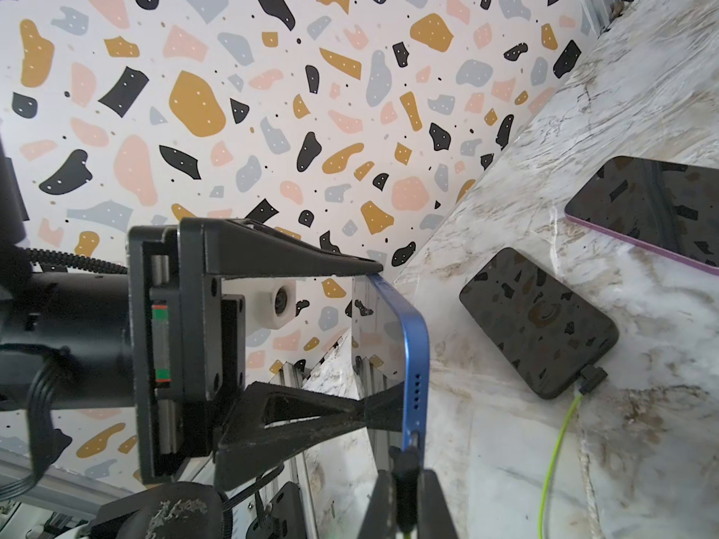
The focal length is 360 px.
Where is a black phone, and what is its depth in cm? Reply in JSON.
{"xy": [538, 324], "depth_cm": 28.2}
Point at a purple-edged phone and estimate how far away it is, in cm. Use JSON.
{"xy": [686, 215], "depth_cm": 25.1}
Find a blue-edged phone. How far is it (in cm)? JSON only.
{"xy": [415, 368], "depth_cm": 9.8}
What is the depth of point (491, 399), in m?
0.278
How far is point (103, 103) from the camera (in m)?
0.397
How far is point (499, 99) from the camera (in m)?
0.560
